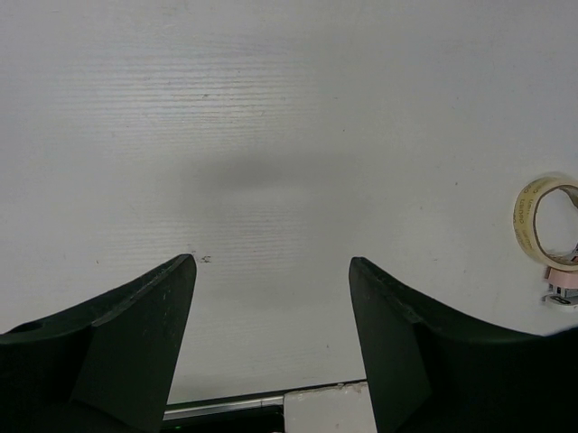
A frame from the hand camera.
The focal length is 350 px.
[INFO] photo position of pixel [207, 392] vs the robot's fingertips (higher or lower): Lower.
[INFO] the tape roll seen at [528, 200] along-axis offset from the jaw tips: 14 centimeters.
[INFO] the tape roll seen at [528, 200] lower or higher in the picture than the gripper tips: Higher.
